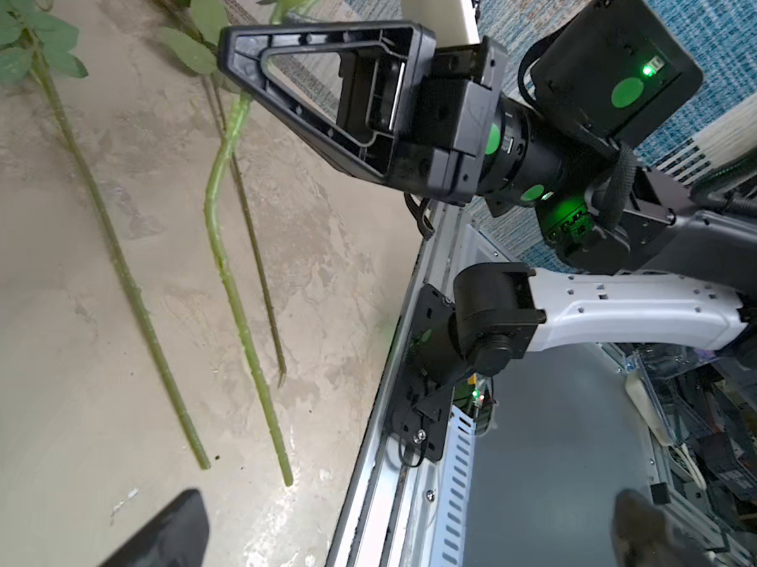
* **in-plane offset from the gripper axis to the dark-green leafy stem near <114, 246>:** 8.8 inches to the left, then 1.6 inches down
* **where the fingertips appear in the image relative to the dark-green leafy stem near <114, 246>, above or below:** below
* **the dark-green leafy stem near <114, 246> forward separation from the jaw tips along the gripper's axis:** 9.1 inches
